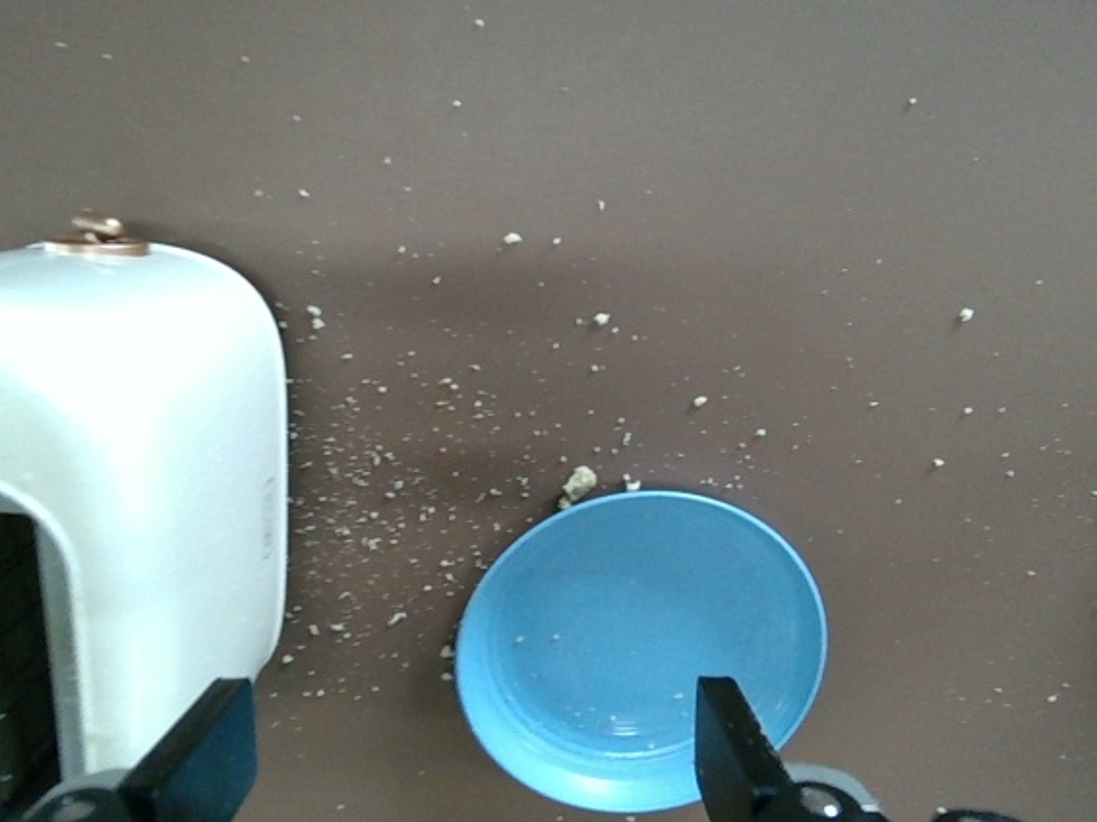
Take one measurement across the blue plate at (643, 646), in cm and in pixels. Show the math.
Real span ≈ 19.7 cm
Opposite edges: (485, 748), (794, 549)
Span in pixels = √((794 − 485)² + (748 − 549)²) = 368 px
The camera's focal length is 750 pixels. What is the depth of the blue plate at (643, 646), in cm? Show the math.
Distance = focal length × real span ÷ span in pixels = 750 × 19.7 ÷ 368 = 40.1 cm
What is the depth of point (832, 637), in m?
0.428
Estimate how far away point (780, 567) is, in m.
0.389
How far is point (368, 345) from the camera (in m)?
0.365
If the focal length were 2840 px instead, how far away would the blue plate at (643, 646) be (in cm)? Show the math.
Distance = focal length × real span ÷ span in pixels = 2840 × 19.7 ÷ 368 = 152.0 cm
